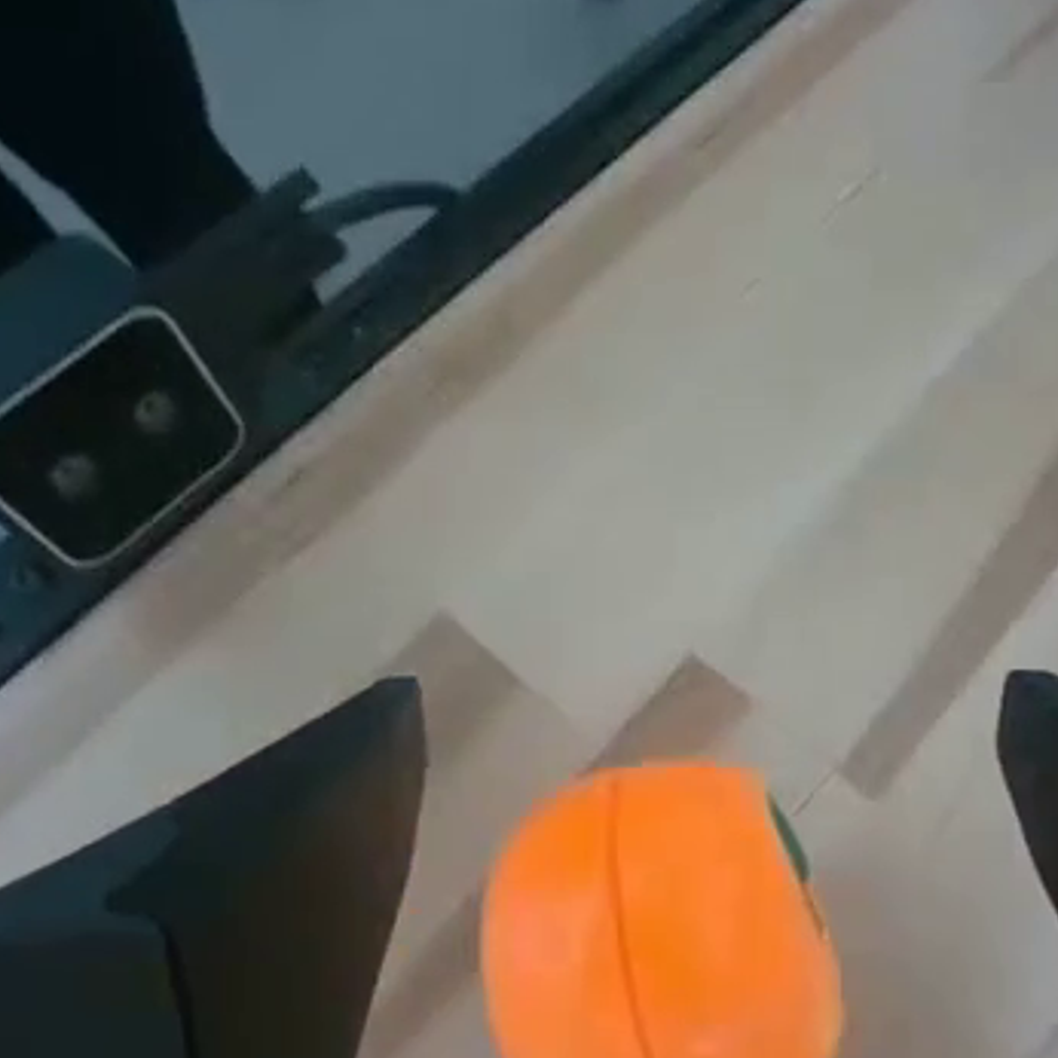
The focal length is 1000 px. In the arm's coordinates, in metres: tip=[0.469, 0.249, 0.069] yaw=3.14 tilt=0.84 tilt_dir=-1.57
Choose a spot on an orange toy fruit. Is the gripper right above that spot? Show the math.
Orange toy fruit: pixel (655, 915)
Spot straight below the gripper: (698, 795)
Gap right in the image ≈ -0.007 m
Gap up in the image ≈ -0.017 m
Image right, in the arm's axes = (cos(yaw), sin(yaw)) = (cos(3.14), sin(3.14)) = (-1.000, 0.002)
Image up, in the arm's axes = (-sin(yaw), cos(yaw)) = (-0.002, -1.000)
Move = gap right × image right + gap up × image up = -0.007 × (-1.000, 0.002) + (-0.017) × (-0.002, -1.000) = (0.007, 0.017) m
Target = tip + move = (0.469, 0.249) + (0.007, 0.017) = (0.476, 0.266) m
Length of the move = √(0.007² + 0.017²) = 0.018 m
Lined up (within 0.02 m)? 0.018 < 0.02, so yes
